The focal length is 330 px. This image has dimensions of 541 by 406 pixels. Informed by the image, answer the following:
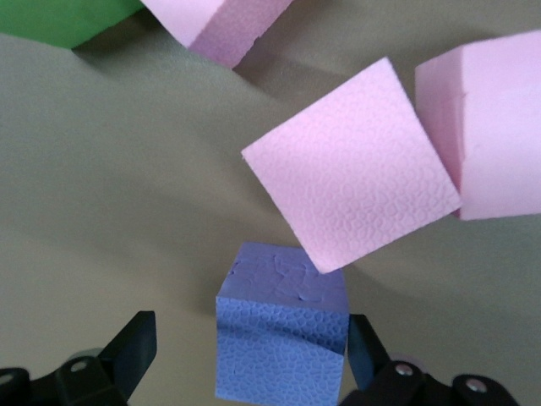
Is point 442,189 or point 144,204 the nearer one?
point 442,189

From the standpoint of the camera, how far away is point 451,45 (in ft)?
0.519

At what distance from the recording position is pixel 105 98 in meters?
0.191

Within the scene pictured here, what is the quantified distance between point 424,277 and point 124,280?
0.640 feet

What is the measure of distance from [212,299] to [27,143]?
0.155 metres

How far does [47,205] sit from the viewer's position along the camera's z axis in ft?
0.712

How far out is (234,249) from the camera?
206 millimetres

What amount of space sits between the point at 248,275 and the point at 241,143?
2.92 inches

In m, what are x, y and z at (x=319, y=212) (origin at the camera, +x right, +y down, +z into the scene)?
(0.018, 0.002, 0.125)

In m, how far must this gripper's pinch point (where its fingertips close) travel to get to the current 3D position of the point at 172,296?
0.082

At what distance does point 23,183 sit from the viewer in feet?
0.705

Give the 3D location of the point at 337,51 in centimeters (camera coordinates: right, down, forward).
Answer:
(3.3, -7.9, 16.6)

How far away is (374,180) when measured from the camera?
119mm

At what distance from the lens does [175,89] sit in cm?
18.4

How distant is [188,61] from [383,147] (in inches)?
4.77

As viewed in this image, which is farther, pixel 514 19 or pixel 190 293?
pixel 190 293

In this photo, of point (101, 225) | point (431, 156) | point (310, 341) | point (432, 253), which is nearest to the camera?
point (431, 156)

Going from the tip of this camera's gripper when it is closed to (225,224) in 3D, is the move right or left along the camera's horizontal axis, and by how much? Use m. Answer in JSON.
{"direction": "left", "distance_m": 0.019}

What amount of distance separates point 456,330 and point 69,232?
0.848ft

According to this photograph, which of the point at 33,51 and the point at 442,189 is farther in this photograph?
the point at 33,51

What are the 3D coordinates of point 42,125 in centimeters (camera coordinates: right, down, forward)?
(-14.3, -5.0, 20.1)

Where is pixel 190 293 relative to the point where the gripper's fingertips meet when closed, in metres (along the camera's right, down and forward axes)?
(-0.045, -0.004, 0.056)

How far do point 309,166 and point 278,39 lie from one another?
8.7 cm

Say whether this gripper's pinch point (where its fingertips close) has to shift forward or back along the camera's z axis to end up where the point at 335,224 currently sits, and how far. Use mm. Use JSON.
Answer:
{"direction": "back", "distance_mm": 39}

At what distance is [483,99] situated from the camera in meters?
0.110

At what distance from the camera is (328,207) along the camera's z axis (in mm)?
124

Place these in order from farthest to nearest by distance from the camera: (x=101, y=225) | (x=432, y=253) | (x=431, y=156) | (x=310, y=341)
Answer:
(x=101, y=225) → (x=432, y=253) → (x=310, y=341) → (x=431, y=156)
